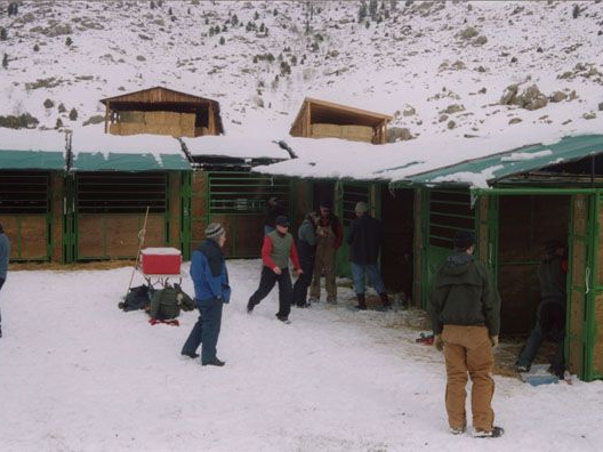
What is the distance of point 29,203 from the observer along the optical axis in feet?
55.9

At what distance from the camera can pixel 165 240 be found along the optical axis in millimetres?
17595

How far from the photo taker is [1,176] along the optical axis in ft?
55.7

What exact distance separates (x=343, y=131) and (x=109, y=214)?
36.2 feet

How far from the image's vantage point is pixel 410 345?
9.59 metres

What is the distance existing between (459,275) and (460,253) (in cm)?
21

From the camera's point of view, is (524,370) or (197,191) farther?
(197,191)

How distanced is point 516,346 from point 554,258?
6.53 feet

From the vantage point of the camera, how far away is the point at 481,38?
218 ft

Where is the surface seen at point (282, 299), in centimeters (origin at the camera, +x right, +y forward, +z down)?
(-30, 1079, 116)

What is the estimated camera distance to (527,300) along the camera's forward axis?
1023 centimetres

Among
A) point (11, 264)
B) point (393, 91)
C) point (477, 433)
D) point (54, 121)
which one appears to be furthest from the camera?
point (393, 91)

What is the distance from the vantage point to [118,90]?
53.6m

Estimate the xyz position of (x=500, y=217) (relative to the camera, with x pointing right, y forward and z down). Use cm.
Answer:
(287, 982, -12)

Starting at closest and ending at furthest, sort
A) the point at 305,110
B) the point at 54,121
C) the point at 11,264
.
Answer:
the point at 11,264, the point at 305,110, the point at 54,121

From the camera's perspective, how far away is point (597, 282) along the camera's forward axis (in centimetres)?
760

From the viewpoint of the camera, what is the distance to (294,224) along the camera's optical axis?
59.9 feet

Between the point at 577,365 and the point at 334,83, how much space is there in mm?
56705

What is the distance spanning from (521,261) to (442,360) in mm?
2221

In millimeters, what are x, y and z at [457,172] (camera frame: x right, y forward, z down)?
(1985, 8686, -676)

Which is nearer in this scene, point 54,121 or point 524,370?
point 524,370

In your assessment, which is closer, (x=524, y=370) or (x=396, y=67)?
(x=524, y=370)

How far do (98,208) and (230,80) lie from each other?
4687 cm
